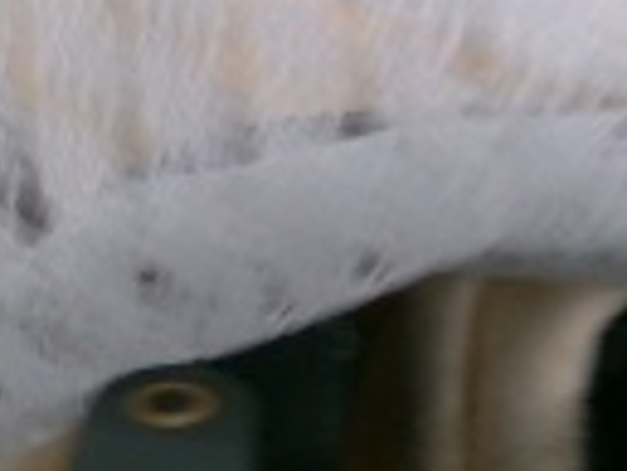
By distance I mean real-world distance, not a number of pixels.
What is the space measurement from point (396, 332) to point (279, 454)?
0.02 meters

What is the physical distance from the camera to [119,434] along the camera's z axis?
0.08 metres

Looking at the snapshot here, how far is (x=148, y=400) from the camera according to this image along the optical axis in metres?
0.08

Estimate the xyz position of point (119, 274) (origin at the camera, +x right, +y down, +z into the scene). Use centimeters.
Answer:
(-1.7, 0.3, 9.2)

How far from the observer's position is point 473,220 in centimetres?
8.6

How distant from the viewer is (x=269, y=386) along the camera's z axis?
8.5cm

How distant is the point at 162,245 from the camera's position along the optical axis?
91mm

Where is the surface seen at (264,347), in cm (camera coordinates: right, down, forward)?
(-0.4, 0.9, 9.0)

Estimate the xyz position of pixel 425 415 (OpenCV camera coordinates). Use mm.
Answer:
(9, 15, 90)

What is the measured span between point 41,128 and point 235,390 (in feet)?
0.16

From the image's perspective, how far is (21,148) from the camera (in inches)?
4.62

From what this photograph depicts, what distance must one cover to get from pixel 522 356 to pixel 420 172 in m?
0.02

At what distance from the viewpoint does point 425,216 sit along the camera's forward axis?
86 millimetres

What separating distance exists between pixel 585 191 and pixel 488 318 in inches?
0.52

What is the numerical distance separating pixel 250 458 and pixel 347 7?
0.160 ft

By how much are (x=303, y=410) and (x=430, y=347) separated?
0.046 feet

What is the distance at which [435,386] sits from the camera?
0.295 ft

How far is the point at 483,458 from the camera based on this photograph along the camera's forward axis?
0.09m
